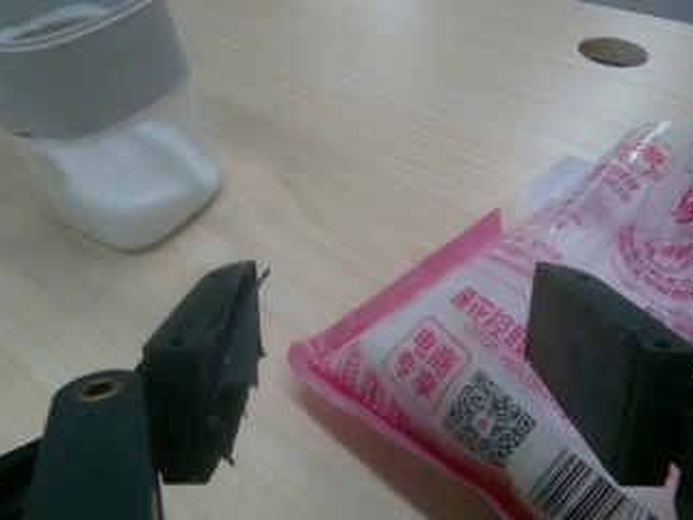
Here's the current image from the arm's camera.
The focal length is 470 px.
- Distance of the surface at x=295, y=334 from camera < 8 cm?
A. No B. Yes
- A
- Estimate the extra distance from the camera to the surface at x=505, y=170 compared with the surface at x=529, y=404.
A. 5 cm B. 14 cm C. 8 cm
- B
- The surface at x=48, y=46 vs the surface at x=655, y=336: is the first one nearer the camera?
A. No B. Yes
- A
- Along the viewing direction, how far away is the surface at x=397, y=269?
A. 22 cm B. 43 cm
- A
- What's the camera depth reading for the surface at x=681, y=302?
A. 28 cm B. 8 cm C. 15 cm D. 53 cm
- C
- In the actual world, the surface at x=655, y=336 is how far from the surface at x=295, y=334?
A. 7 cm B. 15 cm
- B
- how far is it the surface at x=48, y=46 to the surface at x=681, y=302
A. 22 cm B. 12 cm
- A
